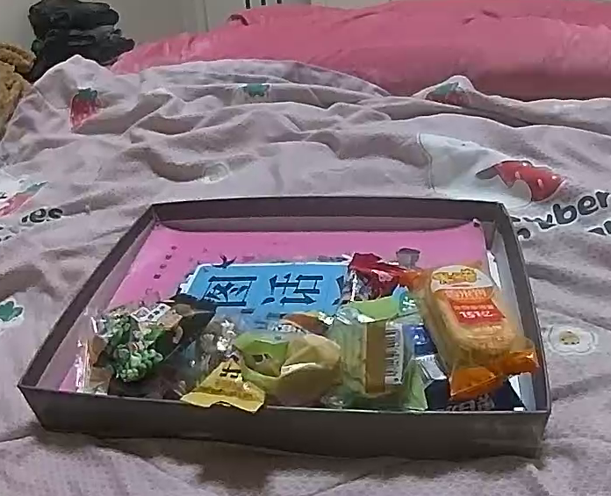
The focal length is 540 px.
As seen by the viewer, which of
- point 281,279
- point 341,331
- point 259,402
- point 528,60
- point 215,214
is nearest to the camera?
point 259,402

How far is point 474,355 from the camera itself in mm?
241

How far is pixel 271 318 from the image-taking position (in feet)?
1.17

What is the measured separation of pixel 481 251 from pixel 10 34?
223.4 cm

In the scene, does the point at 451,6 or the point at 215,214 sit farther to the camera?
the point at 451,6

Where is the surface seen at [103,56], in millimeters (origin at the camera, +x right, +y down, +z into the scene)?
(-850, -813, 2035)

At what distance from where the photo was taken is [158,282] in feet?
1.35

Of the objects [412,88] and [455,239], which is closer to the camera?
[455,239]

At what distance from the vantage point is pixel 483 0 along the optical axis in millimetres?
1309

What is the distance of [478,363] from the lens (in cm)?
24.1

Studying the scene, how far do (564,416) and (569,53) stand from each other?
0.69 meters

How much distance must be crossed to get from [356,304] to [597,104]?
1.607ft

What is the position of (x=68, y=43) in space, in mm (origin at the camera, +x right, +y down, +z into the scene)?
(-985, -865, 1952)

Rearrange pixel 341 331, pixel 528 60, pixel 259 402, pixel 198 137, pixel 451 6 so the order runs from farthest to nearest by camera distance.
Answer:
pixel 451 6
pixel 528 60
pixel 198 137
pixel 341 331
pixel 259 402

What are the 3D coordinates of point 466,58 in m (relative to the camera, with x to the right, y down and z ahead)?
(0.226, -0.291, 0.748)

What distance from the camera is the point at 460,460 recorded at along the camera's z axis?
0.800 feet

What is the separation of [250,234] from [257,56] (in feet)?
1.56

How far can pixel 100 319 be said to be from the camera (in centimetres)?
32.7

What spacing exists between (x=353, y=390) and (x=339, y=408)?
0.01 metres

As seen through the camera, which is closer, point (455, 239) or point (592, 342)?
point (592, 342)

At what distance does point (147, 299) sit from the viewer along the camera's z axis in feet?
1.30

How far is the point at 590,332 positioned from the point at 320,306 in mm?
180

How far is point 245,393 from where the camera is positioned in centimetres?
24.7
